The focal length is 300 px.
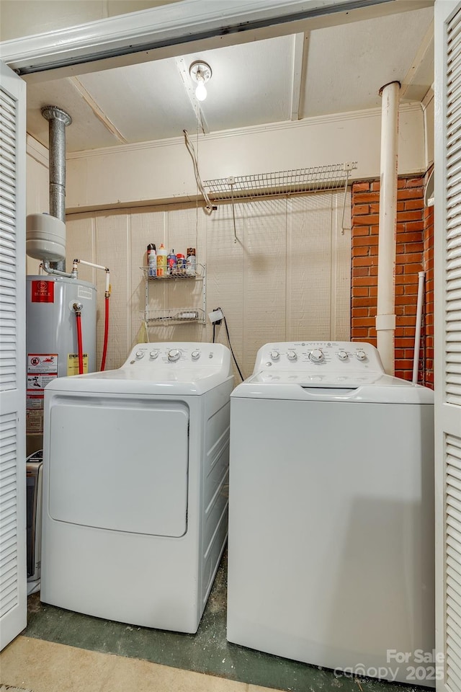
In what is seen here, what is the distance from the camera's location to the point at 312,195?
2055mm

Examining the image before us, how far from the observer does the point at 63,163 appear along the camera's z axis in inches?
79.2

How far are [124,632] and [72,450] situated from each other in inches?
27.6

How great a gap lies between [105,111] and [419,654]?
9.95 ft

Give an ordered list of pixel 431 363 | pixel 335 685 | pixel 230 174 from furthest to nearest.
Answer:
pixel 230 174
pixel 431 363
pixel 335 685

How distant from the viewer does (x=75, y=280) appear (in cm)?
185

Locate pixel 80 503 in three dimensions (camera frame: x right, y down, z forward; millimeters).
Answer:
(-589, 617, 1183)

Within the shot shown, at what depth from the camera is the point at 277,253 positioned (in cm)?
210

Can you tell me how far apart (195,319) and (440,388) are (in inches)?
62.4

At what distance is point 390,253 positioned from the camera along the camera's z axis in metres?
1.68

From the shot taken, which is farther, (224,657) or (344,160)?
(344,160)

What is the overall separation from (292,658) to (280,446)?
712mm

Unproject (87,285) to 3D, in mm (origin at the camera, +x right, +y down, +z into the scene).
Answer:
(-921, -387, 1941)

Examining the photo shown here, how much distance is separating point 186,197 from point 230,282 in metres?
0.70

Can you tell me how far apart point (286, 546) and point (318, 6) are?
1.75 meters

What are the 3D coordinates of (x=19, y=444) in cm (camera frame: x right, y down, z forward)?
(-81, 38, 115)

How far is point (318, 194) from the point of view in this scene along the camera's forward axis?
2051mm

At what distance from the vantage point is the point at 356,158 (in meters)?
1.93

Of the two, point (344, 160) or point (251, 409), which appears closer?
point (251, 409)

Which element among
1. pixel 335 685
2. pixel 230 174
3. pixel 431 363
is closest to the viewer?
pixel 335 685

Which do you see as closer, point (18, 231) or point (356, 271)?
point (18, 231)

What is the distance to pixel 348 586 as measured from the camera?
974 millimetres

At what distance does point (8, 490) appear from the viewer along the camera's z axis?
111 centimetres
